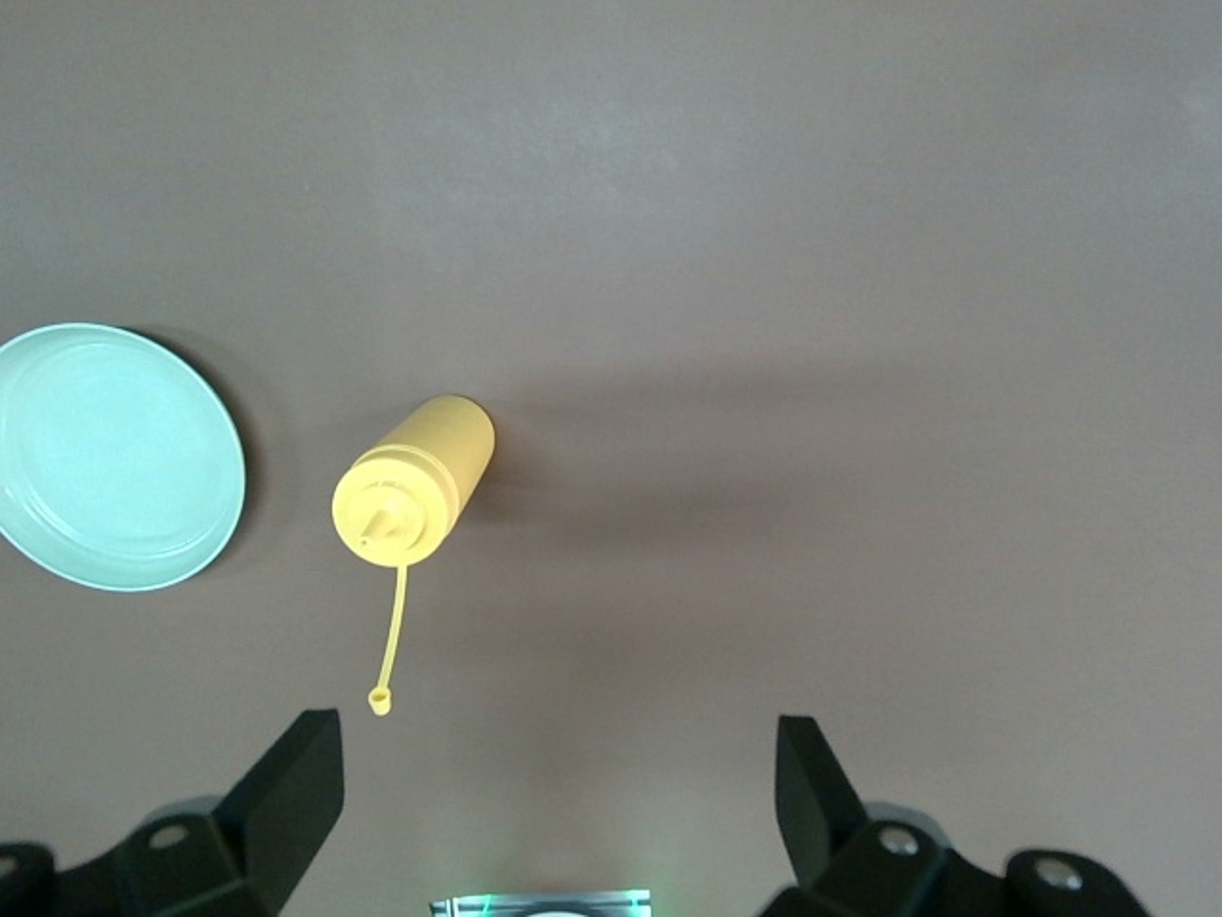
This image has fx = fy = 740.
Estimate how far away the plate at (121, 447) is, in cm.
56.1
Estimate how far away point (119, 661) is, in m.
0.596
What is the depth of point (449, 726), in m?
0.614
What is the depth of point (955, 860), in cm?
10.5
